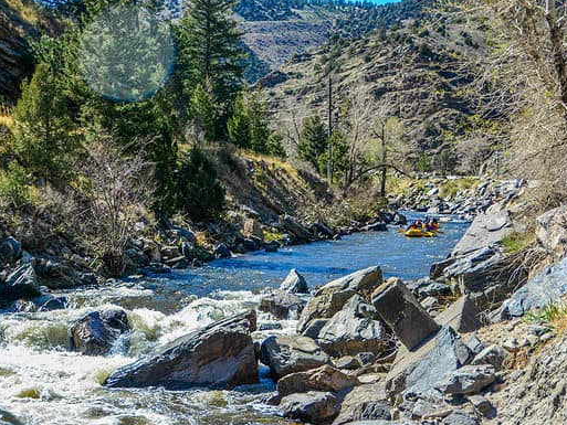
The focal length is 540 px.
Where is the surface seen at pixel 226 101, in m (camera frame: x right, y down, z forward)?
(-5.27, -10.22, 49.48)

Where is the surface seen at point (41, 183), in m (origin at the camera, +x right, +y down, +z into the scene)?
(-9.55, -1.13, 21.20)

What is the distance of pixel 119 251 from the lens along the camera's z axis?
17.9 meters

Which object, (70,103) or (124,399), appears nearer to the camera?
(124,399)

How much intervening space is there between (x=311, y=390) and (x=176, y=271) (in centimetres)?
1250

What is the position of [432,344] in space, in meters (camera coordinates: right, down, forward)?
(1.82, 1.62, 6.63)

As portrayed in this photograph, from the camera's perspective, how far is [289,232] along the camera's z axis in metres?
29.7

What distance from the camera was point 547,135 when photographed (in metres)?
8.06

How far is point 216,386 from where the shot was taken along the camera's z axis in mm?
8339

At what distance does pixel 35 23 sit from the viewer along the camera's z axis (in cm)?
3913

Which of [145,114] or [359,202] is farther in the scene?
[359,202]

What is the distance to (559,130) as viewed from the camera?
7976 millimetres

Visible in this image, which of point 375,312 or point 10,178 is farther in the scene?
point 10,178

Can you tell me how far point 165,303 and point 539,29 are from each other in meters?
10.3

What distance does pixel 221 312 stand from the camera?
1251 centimetres

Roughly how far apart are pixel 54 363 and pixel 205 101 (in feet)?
111

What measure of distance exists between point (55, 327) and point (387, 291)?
6.97m

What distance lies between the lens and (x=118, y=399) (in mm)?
7806

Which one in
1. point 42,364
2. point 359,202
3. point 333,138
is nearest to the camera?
point 42,364

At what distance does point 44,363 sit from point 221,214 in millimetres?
18352

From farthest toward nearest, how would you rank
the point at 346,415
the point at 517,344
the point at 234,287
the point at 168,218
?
the point at 168,218 → the point at 234,287 → the point at 346,415 → the point at 517,344

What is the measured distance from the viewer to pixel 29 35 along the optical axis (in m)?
36.1

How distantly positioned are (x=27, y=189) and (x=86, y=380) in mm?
12286
